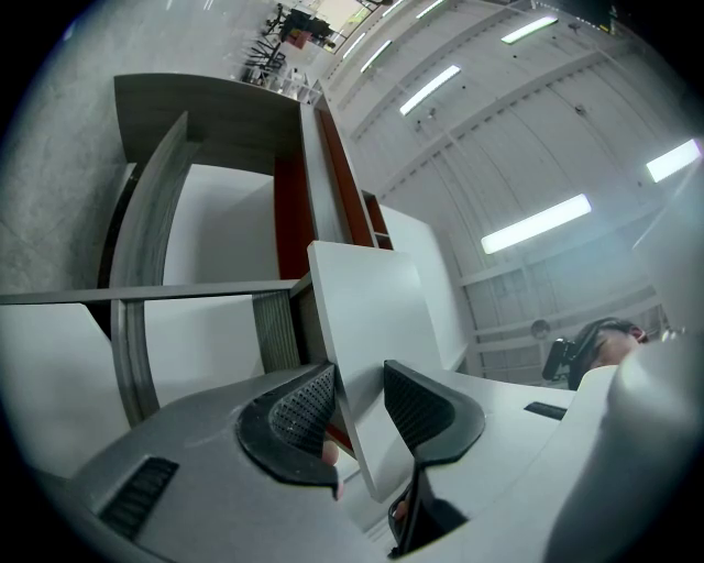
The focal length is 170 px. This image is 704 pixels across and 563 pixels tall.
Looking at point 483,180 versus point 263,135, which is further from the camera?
point 483,180

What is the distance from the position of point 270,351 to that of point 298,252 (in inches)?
14.07

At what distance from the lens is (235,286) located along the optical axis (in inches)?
6.31

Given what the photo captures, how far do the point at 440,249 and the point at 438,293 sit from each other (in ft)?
2.291

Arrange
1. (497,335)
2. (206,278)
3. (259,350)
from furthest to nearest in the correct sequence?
(497,335), (206,278), (259,350)

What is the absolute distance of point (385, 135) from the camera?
2974 mm

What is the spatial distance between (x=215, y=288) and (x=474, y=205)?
266.5cm

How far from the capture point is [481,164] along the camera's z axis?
170.3cm

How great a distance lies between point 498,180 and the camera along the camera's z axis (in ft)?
5.142

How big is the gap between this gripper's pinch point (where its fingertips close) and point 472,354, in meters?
2.212

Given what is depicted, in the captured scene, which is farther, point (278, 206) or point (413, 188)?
point (413, 188)

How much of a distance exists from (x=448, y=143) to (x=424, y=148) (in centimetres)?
41.2

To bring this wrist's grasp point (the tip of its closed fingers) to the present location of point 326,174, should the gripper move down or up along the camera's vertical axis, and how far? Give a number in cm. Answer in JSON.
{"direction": "up", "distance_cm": 28.5}

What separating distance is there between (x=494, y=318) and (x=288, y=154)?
8.233ft

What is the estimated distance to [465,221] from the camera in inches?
77.69

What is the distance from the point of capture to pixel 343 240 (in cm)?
29.5

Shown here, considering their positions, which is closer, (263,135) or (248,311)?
(248,311)

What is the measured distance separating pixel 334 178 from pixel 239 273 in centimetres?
45.1

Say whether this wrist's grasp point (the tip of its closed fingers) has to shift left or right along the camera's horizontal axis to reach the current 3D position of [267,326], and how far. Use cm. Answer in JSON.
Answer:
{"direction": "left", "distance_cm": 11.3}

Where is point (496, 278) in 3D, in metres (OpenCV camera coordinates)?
(1.730, -0.005, 1.678)

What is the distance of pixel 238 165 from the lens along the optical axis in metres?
0.522

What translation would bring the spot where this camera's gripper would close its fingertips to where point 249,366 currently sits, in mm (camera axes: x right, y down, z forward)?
(-124, 42, 41)

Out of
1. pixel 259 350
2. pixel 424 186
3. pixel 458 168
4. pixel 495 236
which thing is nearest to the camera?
pixel 259 350

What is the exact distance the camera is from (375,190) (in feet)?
10.133

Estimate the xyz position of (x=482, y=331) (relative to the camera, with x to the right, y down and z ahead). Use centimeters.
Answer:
(163.1, 67.7, 178.2)

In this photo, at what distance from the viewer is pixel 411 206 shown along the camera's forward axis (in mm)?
2641

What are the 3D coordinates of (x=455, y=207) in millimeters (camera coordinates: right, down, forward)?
(1443, -1038, 2068)
